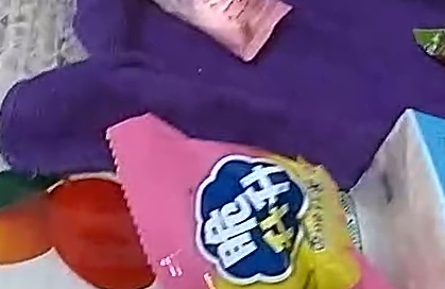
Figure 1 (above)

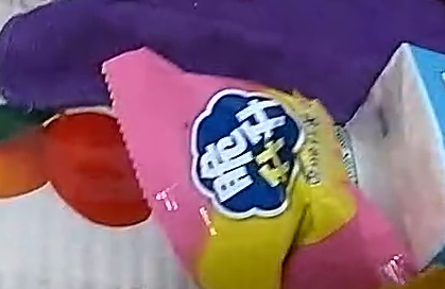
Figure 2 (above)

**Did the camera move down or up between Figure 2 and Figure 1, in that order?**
Up.

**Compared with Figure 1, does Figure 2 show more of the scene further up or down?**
Down.

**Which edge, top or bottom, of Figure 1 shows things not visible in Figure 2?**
Top.

